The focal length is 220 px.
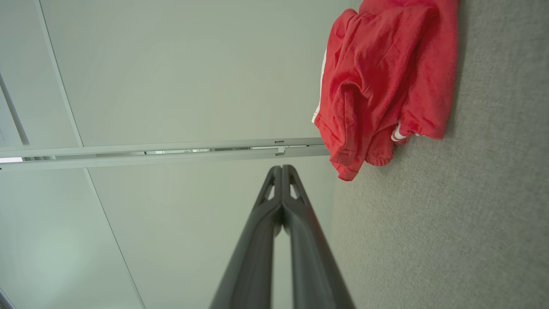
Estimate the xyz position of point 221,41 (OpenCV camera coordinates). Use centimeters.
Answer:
(-14.0, -29.8, 56.6)

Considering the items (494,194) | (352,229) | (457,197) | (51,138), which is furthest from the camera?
(51,138)

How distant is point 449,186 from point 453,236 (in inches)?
1.43

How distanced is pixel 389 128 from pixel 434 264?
0.386 feet

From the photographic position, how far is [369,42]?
159mm

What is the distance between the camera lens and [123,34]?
1.766 ft

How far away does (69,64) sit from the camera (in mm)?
549

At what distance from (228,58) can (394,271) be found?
576 mm

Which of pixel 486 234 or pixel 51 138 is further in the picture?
pixel 51 138

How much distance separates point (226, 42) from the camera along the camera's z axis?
56.8 centimetres

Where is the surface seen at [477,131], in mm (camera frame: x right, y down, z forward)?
(125, -14, 130)

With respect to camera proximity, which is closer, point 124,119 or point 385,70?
point 385,70

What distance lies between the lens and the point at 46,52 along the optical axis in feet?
1.759

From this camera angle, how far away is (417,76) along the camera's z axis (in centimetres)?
15.2

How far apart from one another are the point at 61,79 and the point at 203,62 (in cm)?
38.9

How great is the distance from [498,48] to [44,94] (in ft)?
2.907

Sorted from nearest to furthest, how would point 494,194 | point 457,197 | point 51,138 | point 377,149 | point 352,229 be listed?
point 494,194
point 457,197
point 377,149
point 352,229
point 51,138

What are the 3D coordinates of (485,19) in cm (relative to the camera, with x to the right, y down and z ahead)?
(12.1, -7.7, 11.7)

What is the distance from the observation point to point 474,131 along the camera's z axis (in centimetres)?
13.1

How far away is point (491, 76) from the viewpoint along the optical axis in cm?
11.8

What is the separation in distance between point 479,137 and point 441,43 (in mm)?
64

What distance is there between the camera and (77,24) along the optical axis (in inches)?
20.45

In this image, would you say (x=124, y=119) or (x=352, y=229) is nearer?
(x=352, y=229)
